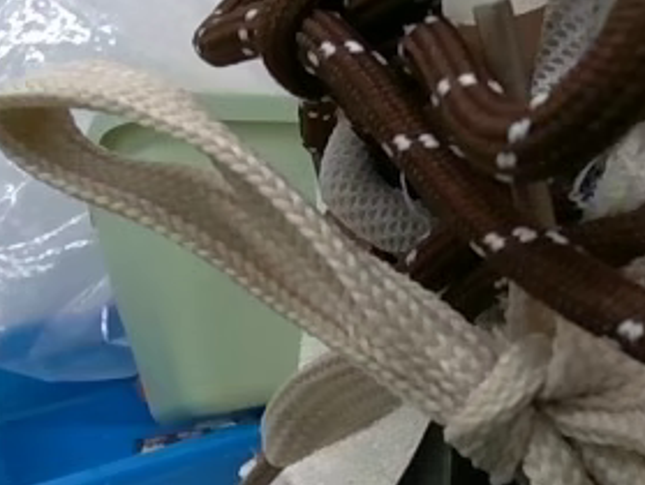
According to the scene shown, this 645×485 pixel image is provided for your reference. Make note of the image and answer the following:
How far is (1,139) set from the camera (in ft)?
0.28

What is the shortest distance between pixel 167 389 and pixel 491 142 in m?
0.42

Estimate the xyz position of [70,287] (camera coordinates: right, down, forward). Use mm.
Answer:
(-152, 30, 594)

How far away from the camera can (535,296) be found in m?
0.06

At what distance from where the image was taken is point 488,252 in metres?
0.07

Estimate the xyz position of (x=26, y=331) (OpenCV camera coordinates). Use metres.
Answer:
(-0.175, 0.055, 0.580)

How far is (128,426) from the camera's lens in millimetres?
574

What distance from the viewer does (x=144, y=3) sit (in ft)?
2.08

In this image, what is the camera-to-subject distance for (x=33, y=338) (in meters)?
0.57

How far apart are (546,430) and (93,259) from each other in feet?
1.81

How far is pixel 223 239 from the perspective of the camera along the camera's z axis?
0.08 m

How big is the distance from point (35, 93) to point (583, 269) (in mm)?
46

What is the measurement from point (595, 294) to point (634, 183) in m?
0.01

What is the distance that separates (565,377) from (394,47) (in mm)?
31

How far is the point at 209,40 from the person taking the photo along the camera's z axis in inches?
3.62

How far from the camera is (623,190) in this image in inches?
2.64

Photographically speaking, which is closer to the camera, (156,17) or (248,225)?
(248,225)

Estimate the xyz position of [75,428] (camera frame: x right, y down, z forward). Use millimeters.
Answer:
(-150, 115, 580)

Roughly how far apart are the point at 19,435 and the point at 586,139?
22.43 inches
